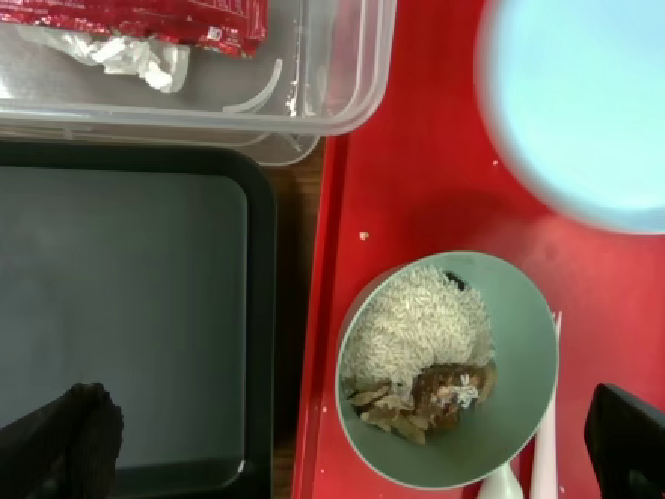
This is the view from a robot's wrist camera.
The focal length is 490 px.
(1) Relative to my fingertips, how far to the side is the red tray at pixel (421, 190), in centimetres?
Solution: Best guess: 3.8 centimetres to the right.
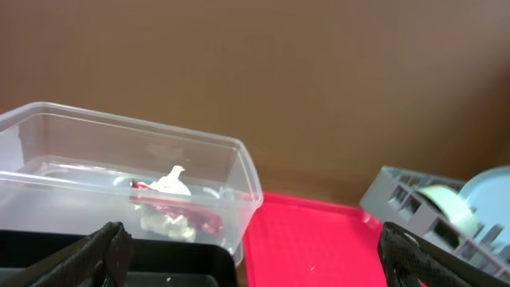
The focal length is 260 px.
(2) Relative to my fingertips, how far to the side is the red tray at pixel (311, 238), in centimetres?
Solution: Best guess: 9.2 centimetres to the right.
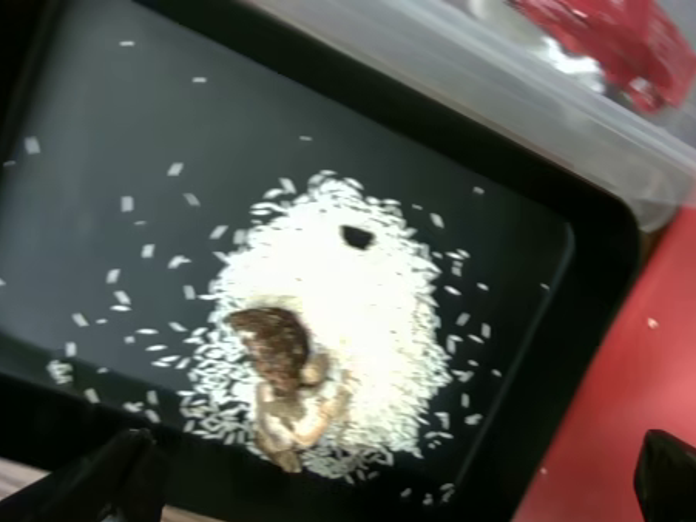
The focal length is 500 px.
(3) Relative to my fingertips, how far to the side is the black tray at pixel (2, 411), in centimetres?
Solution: Best guess: 16.2 centimetres to the left.
